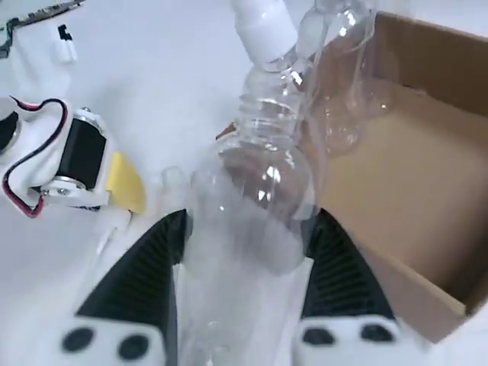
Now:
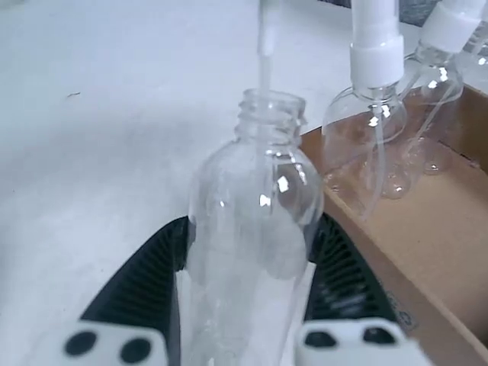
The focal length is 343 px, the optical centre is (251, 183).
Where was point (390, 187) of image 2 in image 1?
[343, 141]
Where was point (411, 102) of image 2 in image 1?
[328, 58]
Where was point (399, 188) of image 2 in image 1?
[351, 140]
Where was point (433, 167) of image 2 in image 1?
[382, 107]
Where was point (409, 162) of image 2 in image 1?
[356, 109]
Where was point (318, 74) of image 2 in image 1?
hidden
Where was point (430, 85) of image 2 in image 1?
[341, 33]
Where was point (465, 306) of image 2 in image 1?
[438, 238]
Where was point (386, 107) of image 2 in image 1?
[297, 74]
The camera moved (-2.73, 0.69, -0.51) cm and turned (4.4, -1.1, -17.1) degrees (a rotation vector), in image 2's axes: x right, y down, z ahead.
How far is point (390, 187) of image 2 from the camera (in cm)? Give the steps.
In image 1: (343, 141)
Lens distortion: small
Without the rotation = (343, 141) rotated by (-4.4, 1.1, 17.1) degrees = (354, 197)
Disparity in x = 354 − 390 = -36 px
Pixels from centre = 354 − 251 = 103 px
Depth = (focal length × move right − pixels from centre × move ahead) / disparity = (343 × (-2.73) − 103 × (-0.51)) / (-36) = (-936.39 − (-52.53)) / (-36) = -883.86 / (-36) = 24.6 cm
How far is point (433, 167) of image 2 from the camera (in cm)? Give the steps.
In image 1: (382, 107)
Lens distortion: small
Without the rotation = (382, 107) rotated by (-4.4, 1.1, 17.1) degrees = (401, 176)
Disparity in x = 401 − 433 = -32 px
Pixels from centre = 401 − 251 = 150 px
Depth = (focal length × move right − pixels from centre × move ahead) / disparity = (343 × (-2.73) − 150 × (-0.51)) / (-32) = (-936.39 − (-76.5)) / (-32) = -859.89 / (-32) = 26.9 cm
